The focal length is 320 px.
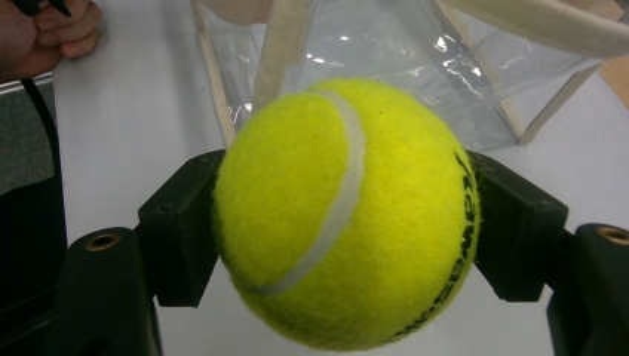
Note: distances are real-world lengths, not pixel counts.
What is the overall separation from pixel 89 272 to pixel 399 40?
12.89 inches

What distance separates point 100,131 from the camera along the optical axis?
0.937 feet

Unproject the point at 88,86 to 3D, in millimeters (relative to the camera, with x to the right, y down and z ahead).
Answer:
(-213, -86, 302)

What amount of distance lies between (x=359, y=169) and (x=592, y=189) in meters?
0.30

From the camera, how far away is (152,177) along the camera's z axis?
0.890ft

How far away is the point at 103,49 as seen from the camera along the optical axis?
31.7 centimetres

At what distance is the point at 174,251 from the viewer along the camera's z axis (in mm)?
73

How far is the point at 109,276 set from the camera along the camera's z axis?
60 millimetres

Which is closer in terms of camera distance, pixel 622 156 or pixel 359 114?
pixel 359 114

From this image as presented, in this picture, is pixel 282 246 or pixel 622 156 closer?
pixel 282 246

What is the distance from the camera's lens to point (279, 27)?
11.0 cm

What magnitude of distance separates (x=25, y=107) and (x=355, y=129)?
55.81 inches

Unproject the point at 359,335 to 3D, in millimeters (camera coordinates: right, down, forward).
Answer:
(10, 33, 67)

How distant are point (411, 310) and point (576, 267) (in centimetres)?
3.4

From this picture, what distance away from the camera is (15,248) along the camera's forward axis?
1.138 feet

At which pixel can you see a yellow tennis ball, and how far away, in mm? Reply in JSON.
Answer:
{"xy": [344, 215], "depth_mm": 63}

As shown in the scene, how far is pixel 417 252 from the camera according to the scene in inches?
2.52

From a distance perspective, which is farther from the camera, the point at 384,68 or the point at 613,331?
the point at 384,68
